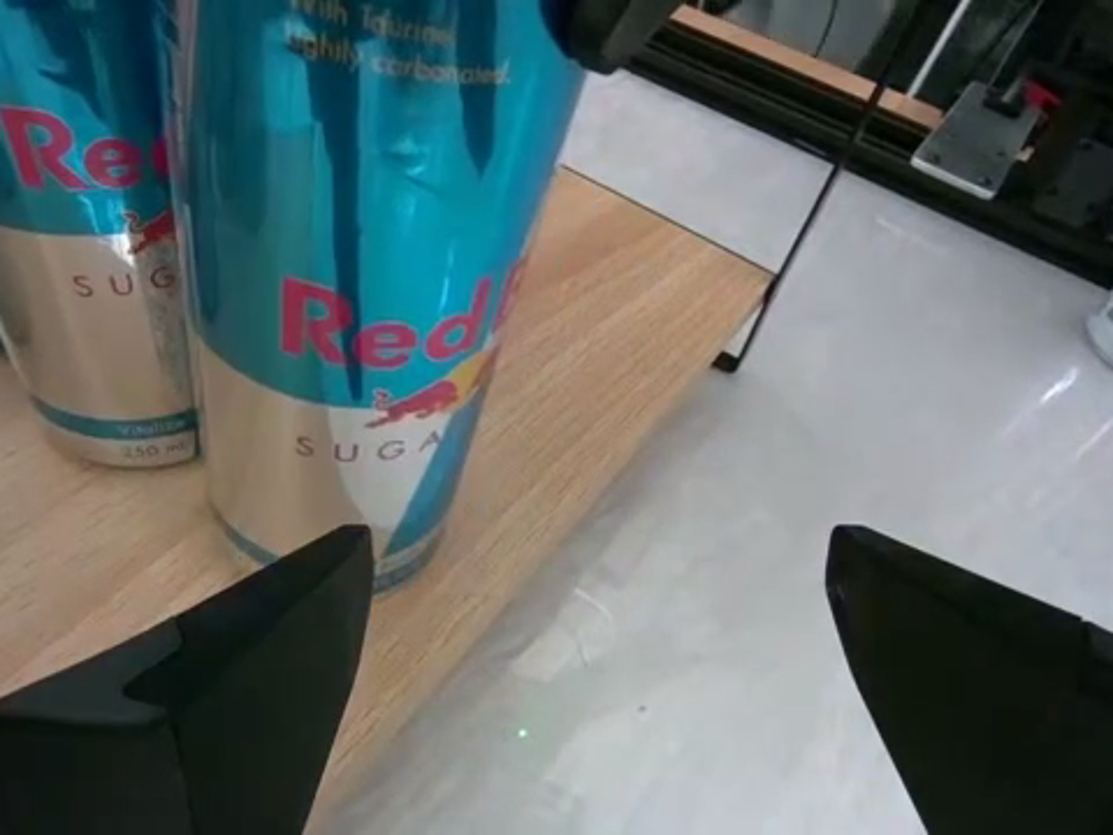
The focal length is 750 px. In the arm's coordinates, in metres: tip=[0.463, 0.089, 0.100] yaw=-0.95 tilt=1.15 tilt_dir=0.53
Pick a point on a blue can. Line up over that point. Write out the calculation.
Blue can: pixel (372, 114)
Where the gripper would land: (488, 796)
Offset right in the picture ≈ -0.037 m
Offset up in the picture ≈ 0.014 m
Picture right, in the arm's axes = (cos(yaw), sin(yaw)) = (cos(-0.95), sin(-0.95)) = (0.582, -0.813)
Picture up, in the arm's axes = (-sin(yaw), cos(yaw)) = (0.813, 0.582)
Move = offset right × picture right + offset up × picture up = -0.037 × (0.582, -0.813) + 0.014 × (0.813, 0.582) = (-0.010, 0.038) m
New position = tip + move = (0.463, 0.089) + (-0.010, 0.038) = (0.453, 0.127) m
Distance to move = √((-0.010)² + 0.038²) = 0.039 m
Lined up to begin with (within 0.02 m)? 0.039 ≥ 0.02, so no
